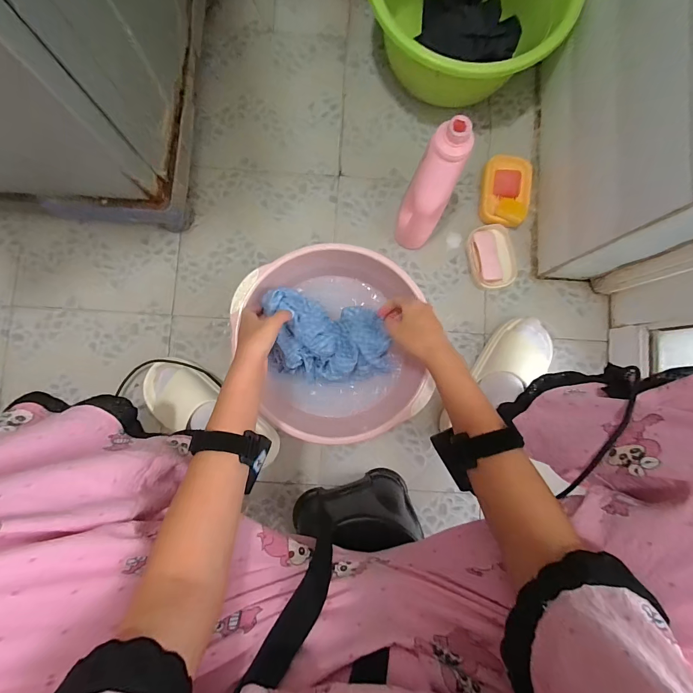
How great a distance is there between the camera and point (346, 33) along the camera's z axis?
698 millimetres

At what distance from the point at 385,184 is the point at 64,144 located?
540 millimetres

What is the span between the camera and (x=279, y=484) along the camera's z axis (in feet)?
2.060

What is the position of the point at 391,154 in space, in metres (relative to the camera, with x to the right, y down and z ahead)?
(0.089, -0.382, 0.667)

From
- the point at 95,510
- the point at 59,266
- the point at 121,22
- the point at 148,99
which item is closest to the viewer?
the point at 95,510

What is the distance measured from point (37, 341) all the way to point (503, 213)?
0.922 metres

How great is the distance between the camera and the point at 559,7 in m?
0.573

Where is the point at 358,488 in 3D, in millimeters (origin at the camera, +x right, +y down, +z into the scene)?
(21, 245, 579)

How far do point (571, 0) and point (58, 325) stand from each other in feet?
3.460

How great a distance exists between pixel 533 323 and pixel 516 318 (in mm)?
30

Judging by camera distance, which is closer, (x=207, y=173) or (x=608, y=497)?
(x=608, y=497)

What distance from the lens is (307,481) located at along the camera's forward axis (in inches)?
24.44

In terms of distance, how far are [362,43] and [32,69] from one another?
0.604 meters

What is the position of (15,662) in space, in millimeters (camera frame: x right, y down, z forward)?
(-211, 202, 214)

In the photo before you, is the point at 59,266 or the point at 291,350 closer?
the point at 291,350

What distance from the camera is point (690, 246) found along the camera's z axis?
453mm

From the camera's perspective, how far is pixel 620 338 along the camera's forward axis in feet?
2.006

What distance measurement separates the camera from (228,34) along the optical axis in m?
0.689

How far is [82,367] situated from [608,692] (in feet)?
2.605

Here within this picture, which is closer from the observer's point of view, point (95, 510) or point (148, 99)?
point (95, 510)

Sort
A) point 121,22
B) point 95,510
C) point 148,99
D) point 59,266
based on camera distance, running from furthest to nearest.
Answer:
point 59,266, point 148,99, point 121,22, point 95,510

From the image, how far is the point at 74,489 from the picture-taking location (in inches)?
11.94

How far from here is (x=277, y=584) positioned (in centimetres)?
34.1
